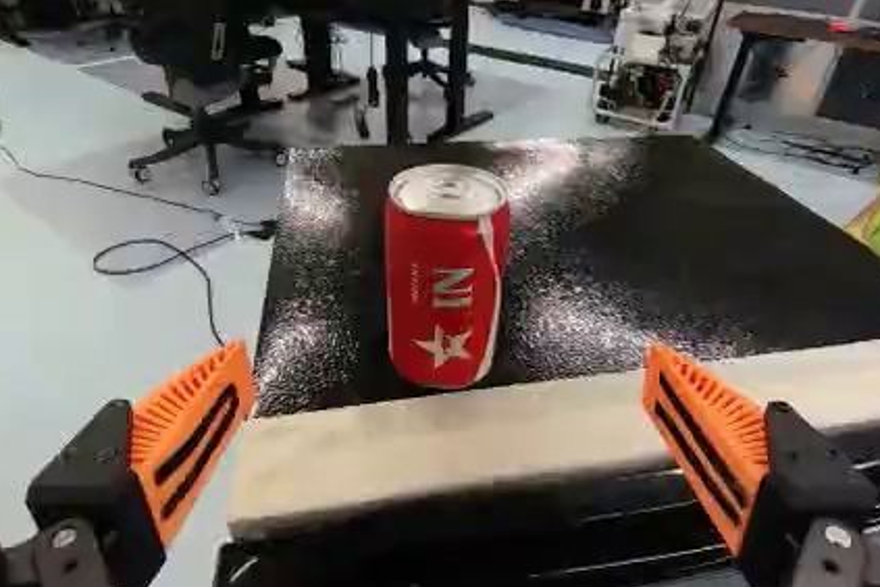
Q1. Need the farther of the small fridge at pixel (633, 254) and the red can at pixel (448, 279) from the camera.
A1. small fridge

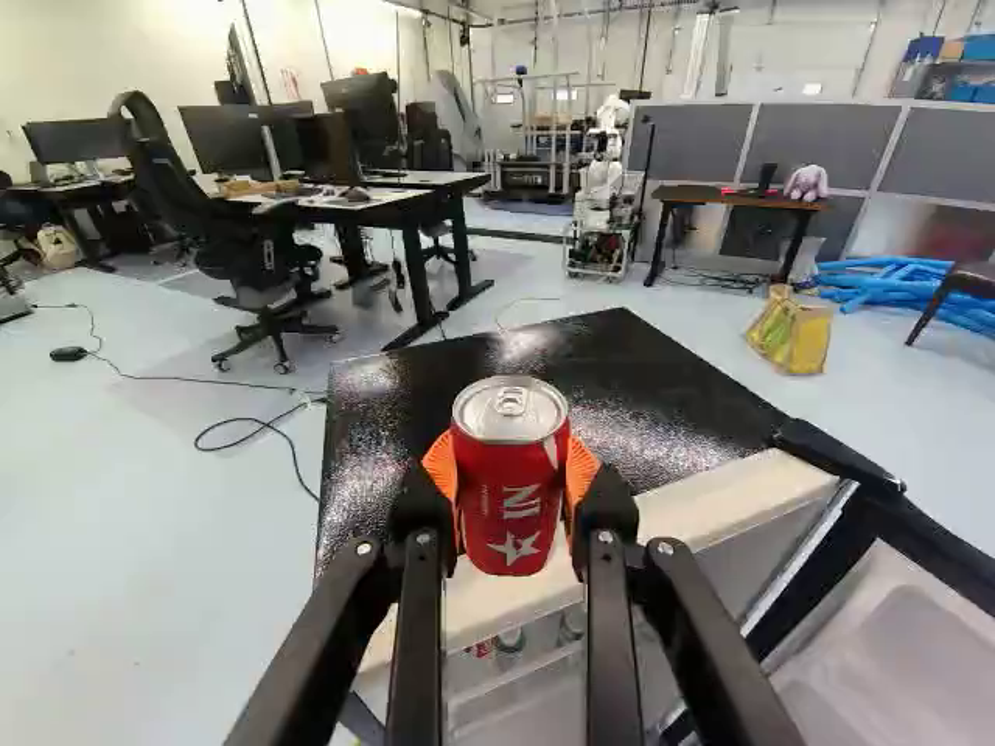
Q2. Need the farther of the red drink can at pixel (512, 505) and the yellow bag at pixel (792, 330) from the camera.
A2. yellow bag

